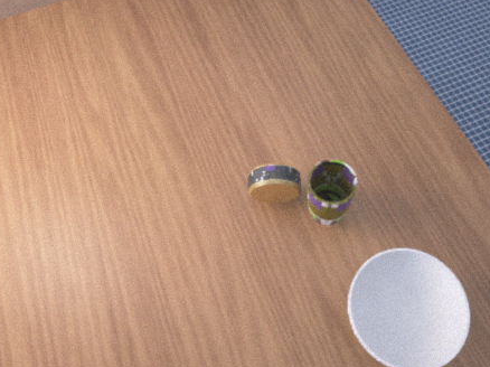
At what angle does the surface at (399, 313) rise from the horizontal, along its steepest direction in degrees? 0 degrees
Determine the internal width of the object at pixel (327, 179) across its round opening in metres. 0.065 metres
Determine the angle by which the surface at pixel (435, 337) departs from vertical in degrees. 42 degrees
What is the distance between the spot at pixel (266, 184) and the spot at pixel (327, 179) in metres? 0.102 metres
